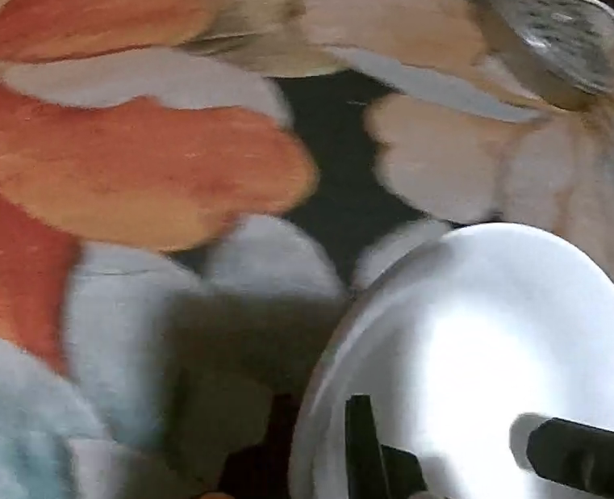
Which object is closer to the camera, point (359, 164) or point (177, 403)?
point (177, 403)

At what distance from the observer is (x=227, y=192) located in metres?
0.22

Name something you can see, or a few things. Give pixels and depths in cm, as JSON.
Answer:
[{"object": "flowered rug", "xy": [48, 199], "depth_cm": 19.1}]

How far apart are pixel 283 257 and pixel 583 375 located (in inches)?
5.25

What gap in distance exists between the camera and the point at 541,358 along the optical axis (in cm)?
13.4

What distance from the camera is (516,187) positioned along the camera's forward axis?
0.29 meters

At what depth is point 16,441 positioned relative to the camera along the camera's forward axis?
15.3 cm

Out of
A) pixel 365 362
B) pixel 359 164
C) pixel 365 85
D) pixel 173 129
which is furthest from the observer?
pixel 365 85

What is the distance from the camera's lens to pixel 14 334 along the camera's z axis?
168mm

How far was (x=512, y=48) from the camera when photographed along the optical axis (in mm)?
318

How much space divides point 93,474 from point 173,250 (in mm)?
96

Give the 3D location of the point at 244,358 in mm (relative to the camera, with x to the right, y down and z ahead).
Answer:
(-26, 44, 196)

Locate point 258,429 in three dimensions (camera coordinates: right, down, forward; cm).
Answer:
(-2.0, 7.1, 18.7)

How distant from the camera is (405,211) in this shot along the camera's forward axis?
0.822 feet

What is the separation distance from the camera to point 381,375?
0.13 meters

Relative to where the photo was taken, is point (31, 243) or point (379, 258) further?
point (379, 258)

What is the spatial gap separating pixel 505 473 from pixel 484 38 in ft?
1.02

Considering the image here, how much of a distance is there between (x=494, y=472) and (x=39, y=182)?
0.687 ft
